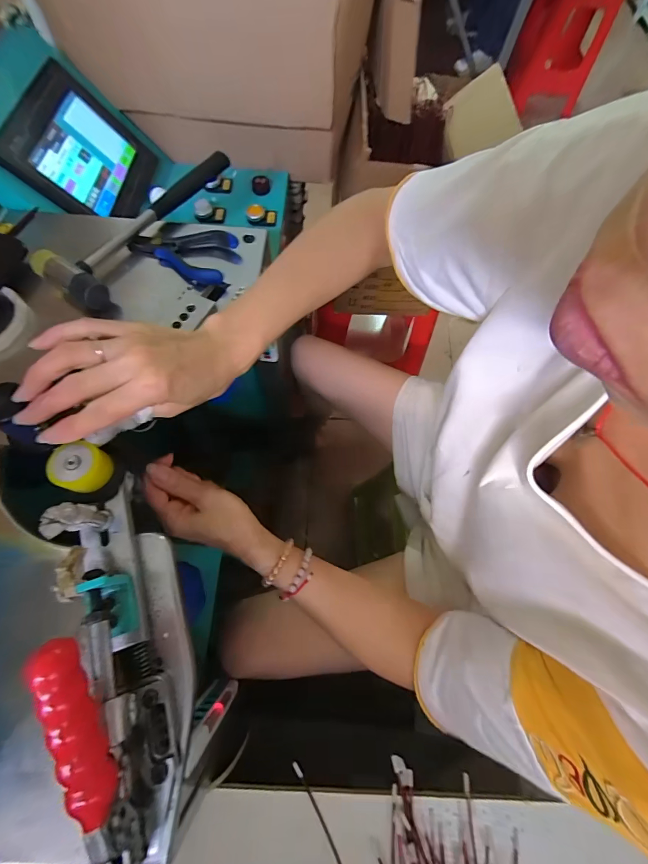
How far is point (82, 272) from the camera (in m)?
0.38
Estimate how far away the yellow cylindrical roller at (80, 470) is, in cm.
26.1
